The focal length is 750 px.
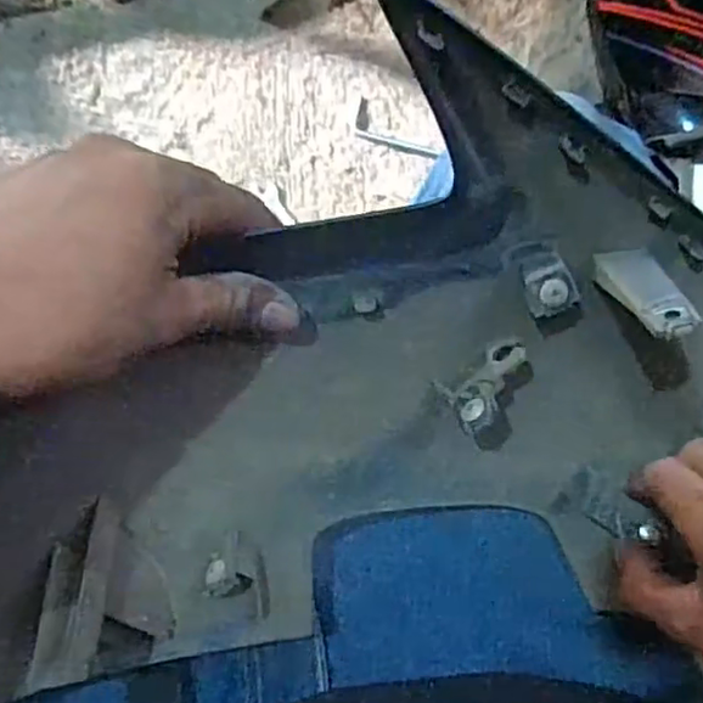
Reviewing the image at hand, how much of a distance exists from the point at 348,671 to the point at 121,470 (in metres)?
0.132

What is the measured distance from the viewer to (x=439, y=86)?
0.256 meters

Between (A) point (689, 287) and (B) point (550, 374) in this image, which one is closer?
(A) point (689, 287)

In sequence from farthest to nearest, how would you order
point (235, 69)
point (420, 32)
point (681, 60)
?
1. point (235, 69)
2. point (681, 60)
3. point (420, 32)

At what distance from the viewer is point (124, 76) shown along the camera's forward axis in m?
0.678

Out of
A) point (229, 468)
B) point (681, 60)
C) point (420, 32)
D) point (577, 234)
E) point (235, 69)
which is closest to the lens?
point (420, 32)

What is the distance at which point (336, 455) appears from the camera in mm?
336

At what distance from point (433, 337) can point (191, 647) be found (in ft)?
0.545

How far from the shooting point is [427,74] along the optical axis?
0.253m

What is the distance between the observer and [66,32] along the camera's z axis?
0.684 metres

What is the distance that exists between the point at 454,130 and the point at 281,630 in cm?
21.3

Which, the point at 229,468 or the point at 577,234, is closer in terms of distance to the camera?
the point at 577,234

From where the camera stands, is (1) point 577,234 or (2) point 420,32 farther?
(1) point 577,234

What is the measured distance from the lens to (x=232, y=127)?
26.44 inches

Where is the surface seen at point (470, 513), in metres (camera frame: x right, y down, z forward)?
(0.061, 0.084, 0.366)

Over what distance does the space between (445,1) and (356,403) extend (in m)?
0.476

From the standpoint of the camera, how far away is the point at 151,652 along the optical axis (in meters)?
0.308

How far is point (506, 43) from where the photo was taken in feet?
2.206

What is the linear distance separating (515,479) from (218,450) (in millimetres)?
140

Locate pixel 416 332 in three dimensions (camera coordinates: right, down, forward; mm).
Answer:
(30, -6, 322)

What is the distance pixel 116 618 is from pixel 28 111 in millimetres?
511

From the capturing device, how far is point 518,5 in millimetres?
679

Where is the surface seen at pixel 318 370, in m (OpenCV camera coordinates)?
(-0.012, 0.010, 0.326)
